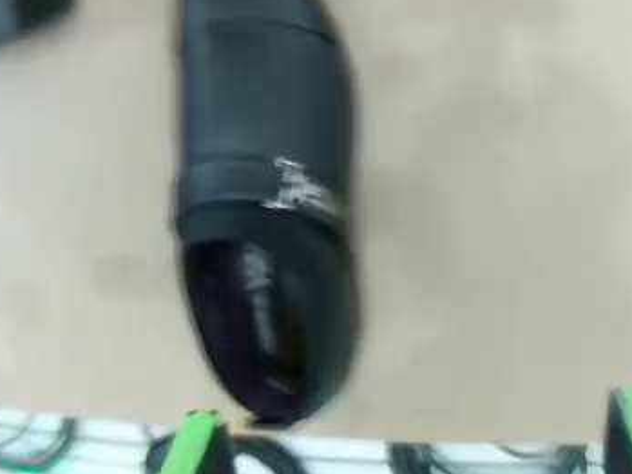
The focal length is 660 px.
Input: What distance is there between the point at (225, 15) and the point at (80, 15) (m)? Return JSON.
Output: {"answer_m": 0.124}
Input: Distance from camera to the point at (410, 402) minus distance to the point at (350, 22): what is it (m)? Return JSON.
Output: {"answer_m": 0.056}
Input: Please tell me whether the point at (80, 15) or the point at (207, 198) is farther from the camera. Return JSON.
Output: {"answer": "point at (80, 15)"}
